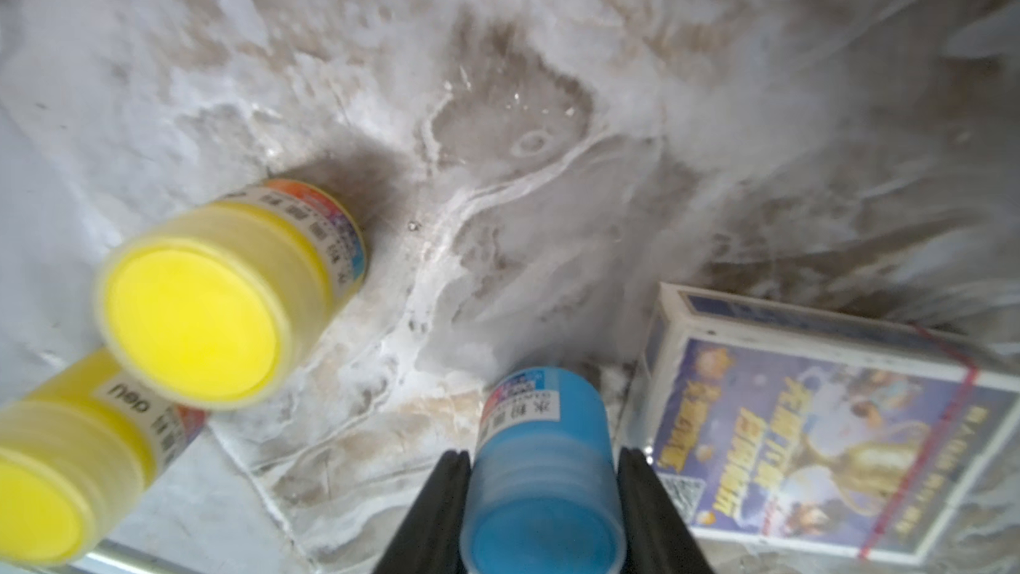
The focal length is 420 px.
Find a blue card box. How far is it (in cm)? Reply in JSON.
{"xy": [826, 433], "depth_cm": 10.0}
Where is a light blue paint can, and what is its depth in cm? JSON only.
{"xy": [545, 484], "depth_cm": 7.4}
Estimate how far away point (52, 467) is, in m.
0.085
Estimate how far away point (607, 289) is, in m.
0.107
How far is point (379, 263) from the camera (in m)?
0.104
